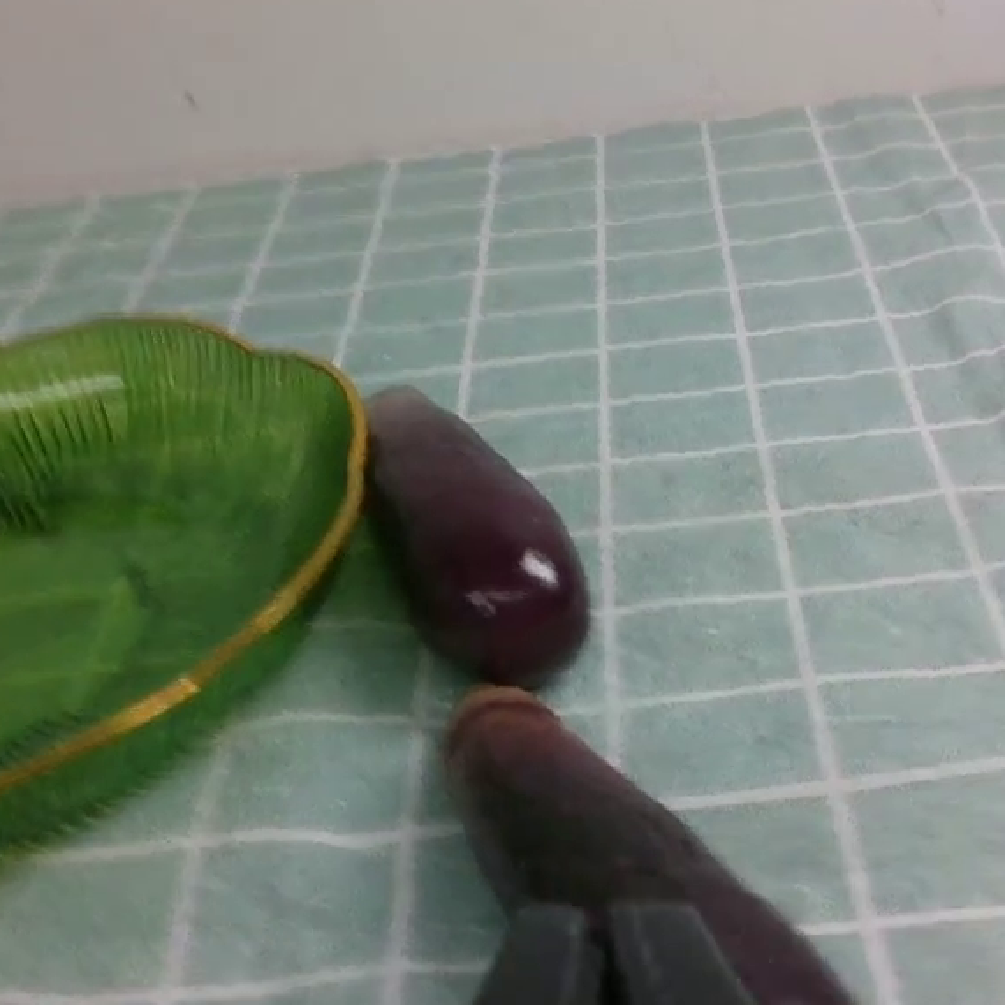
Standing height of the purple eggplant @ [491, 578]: 4.0 centimetres
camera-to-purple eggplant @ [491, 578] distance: 37.6 centimetres
